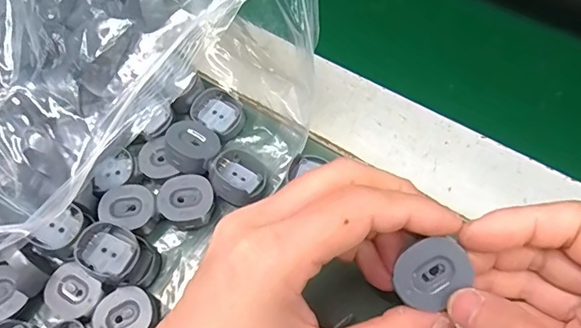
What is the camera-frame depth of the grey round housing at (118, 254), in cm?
23.7
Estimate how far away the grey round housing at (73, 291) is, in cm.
23.5
